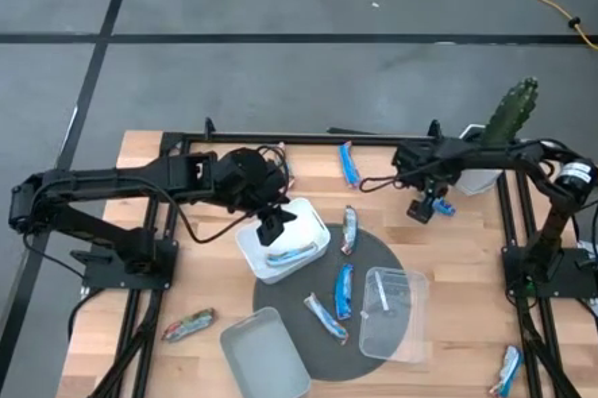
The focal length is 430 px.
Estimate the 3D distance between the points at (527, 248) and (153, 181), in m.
0.752
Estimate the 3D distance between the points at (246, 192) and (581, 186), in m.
0.562
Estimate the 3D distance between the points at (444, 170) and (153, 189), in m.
0.556
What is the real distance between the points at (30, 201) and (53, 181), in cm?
7.5
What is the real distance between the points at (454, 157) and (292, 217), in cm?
34.3
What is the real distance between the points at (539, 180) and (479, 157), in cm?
11.7
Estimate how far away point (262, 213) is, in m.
0.805
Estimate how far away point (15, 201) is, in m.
0.689
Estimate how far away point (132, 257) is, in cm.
90.2
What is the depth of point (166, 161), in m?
0.698
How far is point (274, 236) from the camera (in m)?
0.779
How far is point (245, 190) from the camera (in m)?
0.770
